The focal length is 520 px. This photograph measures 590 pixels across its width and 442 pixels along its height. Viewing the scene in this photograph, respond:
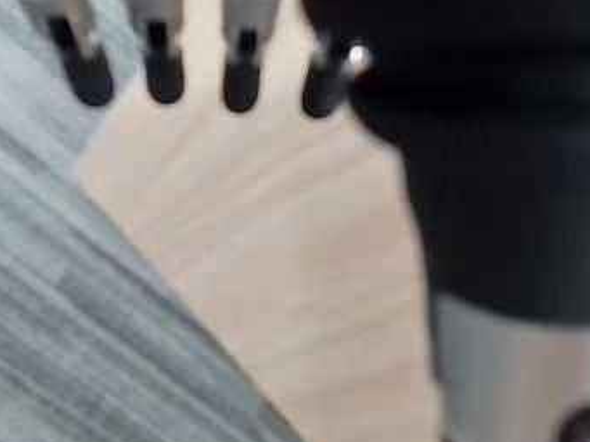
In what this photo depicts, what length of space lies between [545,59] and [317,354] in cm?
39.9

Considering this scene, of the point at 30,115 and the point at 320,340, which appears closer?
the point at 320,340

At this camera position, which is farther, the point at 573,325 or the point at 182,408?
the point at 182,408

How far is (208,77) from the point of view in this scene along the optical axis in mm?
333

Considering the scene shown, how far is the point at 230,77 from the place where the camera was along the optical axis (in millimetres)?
152

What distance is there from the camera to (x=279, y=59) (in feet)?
0.996

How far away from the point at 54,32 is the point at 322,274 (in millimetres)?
277

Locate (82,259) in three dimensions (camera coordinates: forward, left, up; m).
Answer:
(0.484, 0.204, -0.035)

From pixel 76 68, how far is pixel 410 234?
229 mm

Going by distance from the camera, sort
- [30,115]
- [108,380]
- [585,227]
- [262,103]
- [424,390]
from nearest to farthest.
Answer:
[585,227] < [262,103] < [424,390] < [108,380] < [30,115]

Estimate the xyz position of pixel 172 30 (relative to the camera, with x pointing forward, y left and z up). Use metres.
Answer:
(0.148, 0.035, 0.055)

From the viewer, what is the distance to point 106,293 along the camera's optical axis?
485 mm

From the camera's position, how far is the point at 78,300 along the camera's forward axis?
0.463 meters

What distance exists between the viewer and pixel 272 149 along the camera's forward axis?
1.113 feet

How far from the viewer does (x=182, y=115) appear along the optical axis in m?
0.358

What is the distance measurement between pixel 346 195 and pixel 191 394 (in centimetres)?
28.1

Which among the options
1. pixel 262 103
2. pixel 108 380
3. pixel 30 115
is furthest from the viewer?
pixel 30 115

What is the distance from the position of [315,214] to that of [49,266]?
0.267m

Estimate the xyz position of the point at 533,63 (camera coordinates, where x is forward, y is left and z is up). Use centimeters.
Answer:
(4.5, -1.9, 1.3)

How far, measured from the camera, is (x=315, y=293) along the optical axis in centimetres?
39.0

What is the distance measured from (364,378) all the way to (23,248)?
31.7cm

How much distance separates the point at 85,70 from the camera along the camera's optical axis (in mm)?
150
